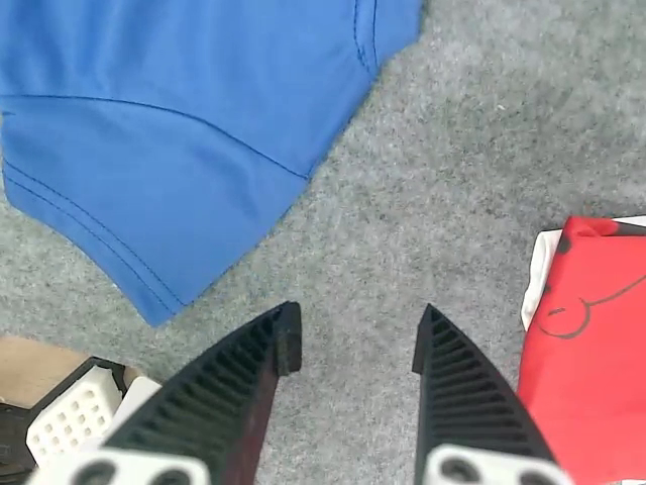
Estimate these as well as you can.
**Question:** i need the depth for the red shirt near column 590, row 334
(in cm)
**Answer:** ~22.6 cm

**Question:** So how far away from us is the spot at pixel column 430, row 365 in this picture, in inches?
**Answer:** ~4.1 in

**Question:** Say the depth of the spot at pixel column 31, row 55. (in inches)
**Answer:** ~7.8 in

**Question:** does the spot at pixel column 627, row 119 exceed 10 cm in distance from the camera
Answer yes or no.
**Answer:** Yes

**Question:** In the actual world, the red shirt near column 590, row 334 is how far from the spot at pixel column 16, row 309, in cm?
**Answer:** ~29.1 cm

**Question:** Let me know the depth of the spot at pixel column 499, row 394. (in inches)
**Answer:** ~3.7 in

